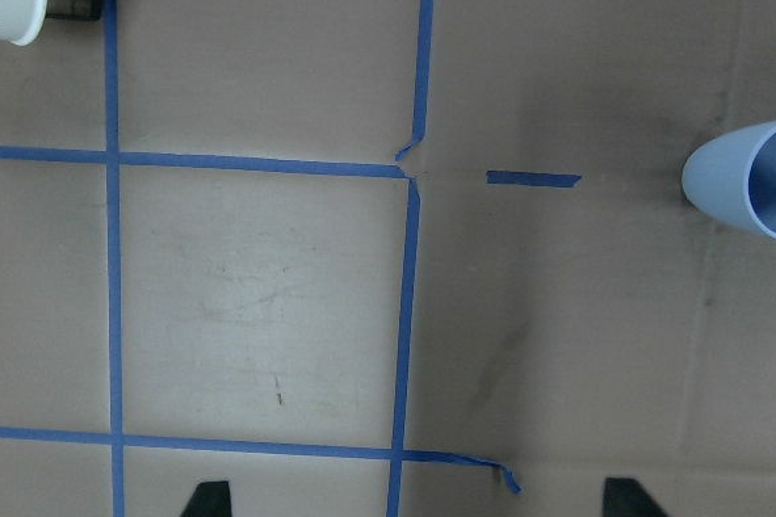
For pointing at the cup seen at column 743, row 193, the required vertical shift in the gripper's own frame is up.
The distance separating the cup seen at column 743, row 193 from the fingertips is 32.3 cm.
